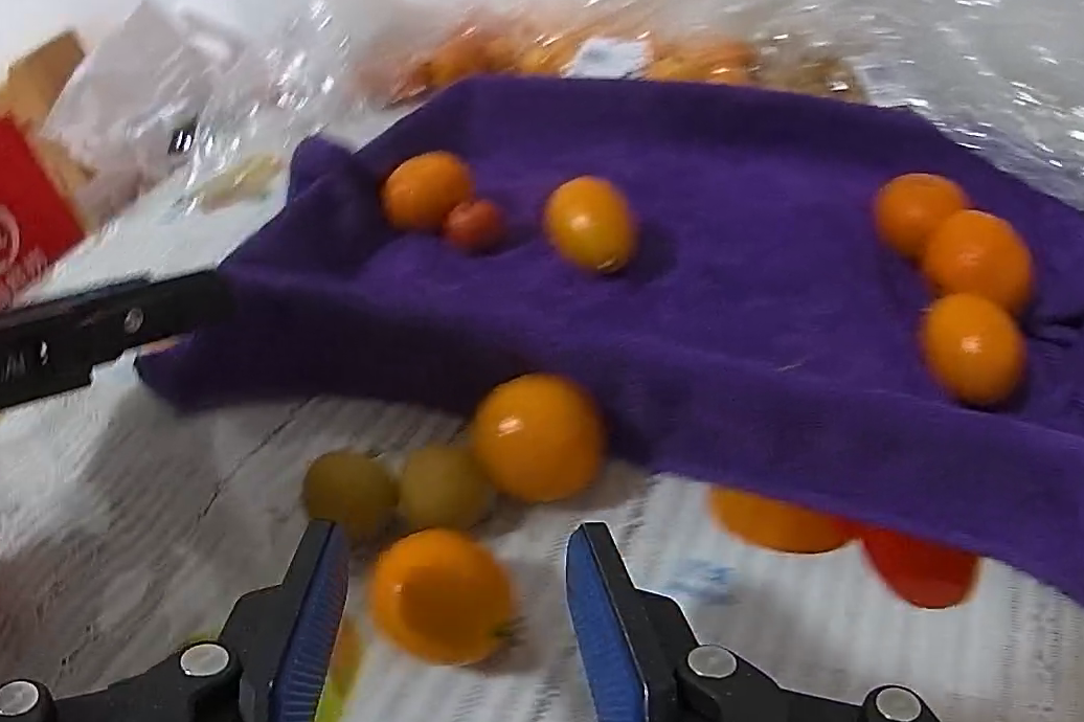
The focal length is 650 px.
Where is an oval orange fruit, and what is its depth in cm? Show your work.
Pixel: (538, 429)
Endpoints: (471, 438), (605, 438)
Apparent size = 605 − 471 = 134 px
True size ≈ 3.5 cm
Distance from the camera = focal length × true size / apparent size = 650 × 3.5 / 134 = 17.0 cm
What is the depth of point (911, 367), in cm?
16.9
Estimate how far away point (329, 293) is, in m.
0.211
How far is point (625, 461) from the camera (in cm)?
18.0
